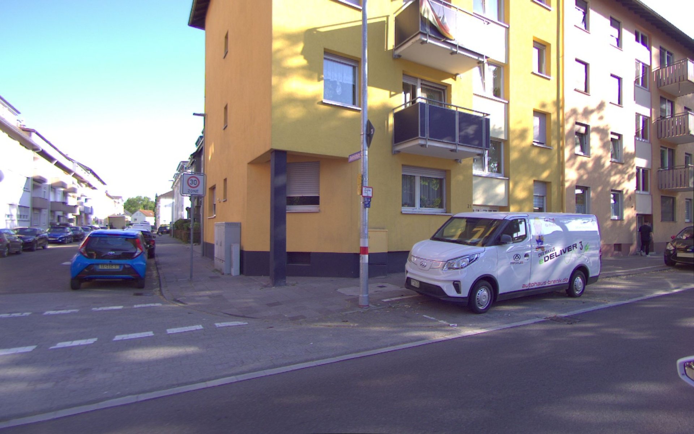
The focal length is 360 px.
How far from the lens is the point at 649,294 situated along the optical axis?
8.66 metres

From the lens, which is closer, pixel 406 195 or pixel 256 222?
pixel 256 222

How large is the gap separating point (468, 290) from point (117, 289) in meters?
8.49

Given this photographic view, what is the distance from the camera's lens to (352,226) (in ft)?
33.3

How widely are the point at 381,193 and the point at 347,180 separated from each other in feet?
3.65

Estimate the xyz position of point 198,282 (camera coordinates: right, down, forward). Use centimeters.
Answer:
(-421, 167, 989)

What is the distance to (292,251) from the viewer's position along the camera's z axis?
1085 cm

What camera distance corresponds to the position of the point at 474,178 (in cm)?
1278

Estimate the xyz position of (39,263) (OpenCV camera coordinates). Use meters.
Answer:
(-11.65, 1.59, 13.38)

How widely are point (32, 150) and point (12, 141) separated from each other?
6.29 metres

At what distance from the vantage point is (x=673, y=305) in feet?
24.4

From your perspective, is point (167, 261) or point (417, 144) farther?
point (167, 261)

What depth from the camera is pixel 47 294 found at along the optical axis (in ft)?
26.8

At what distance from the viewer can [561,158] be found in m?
15.3

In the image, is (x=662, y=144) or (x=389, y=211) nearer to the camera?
(x=389, y=211)

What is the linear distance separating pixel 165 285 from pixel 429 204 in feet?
27.6

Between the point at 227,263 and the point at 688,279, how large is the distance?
559 inches

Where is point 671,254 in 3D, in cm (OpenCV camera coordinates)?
(1241, 129, 1374)

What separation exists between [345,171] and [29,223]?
40.7 m

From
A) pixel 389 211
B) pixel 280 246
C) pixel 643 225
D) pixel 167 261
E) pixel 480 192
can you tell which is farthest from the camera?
pixel 643 225

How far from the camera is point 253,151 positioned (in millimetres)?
9988

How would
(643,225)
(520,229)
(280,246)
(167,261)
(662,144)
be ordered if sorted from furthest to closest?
(662,144), (643,225), (167,261), (280,246), (520,229)

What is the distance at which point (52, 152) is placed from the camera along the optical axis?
150 ft
